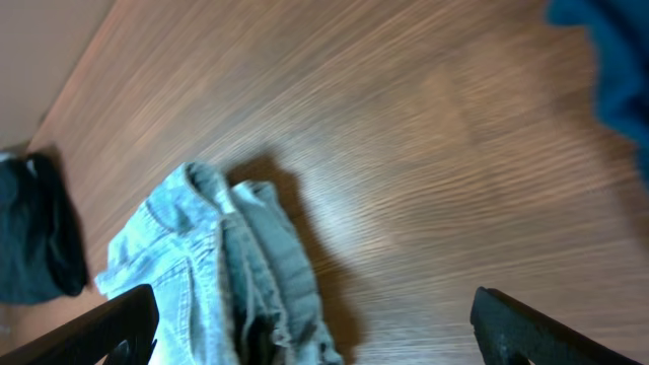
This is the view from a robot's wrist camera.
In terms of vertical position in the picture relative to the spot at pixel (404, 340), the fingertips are further up.
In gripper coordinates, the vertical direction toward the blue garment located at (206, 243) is down.
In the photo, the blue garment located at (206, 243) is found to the left of the gripper.
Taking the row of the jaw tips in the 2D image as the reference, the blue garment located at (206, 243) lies above it.
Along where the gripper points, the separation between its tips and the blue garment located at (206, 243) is 14.5 centimeters.
